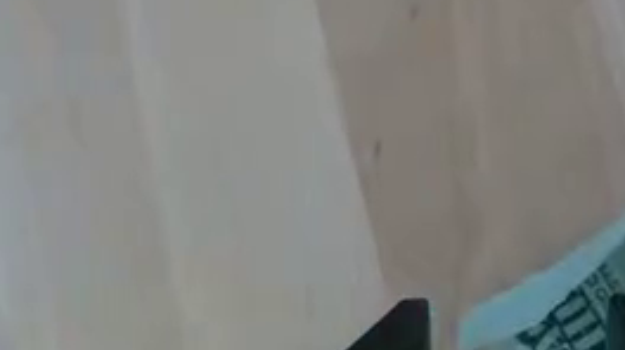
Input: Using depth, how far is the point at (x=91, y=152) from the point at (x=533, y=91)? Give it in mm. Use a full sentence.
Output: The distance from the point at (x=91, y=152) to the point at (x=533, y=91) is 102 mm.
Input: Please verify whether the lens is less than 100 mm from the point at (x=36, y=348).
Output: no
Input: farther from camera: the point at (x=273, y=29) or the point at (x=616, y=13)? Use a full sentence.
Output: Of the point at (x=273, y=29) and the point at (x=616, y=13), the camera is farther from the point at (x=273, y=29).
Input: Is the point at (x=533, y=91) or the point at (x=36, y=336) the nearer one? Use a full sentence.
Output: Looking at the point at (x=533, y=91) and the point at (x=36, y=336), what sits nearer the lens is the point at (x=533, y=91).
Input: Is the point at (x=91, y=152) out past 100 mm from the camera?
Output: yes
